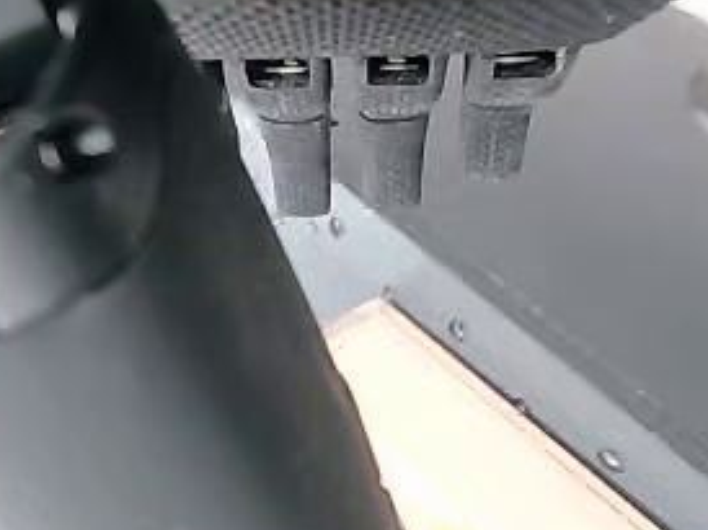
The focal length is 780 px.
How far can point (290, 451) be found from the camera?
0.074m

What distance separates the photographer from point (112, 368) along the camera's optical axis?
2.35 inches

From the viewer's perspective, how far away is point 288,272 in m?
0.077

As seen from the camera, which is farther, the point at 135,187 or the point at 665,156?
the point at 665,156

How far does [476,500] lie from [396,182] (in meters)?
0.221

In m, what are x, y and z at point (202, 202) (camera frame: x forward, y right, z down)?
(0.063, -0.013, -0.005)

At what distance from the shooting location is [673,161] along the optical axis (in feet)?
1.809

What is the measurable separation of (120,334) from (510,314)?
14.46 inches

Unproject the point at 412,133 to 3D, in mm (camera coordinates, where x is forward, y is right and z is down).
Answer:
(162, 12, -27)

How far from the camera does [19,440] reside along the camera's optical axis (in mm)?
61

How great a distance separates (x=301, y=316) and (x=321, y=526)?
0.072 feet

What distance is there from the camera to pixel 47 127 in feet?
0.171

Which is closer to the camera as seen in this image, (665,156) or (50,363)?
(50,363)

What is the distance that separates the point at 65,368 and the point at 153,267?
1.0 centimetres

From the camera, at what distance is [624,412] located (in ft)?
1.239

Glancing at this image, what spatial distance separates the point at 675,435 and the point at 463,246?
144 millimetres

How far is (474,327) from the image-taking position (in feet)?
1.313

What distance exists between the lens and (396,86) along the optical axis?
0.141 metres

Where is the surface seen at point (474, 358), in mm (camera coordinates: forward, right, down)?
(385, 58, 46)

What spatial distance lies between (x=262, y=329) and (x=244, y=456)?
0.012 meters
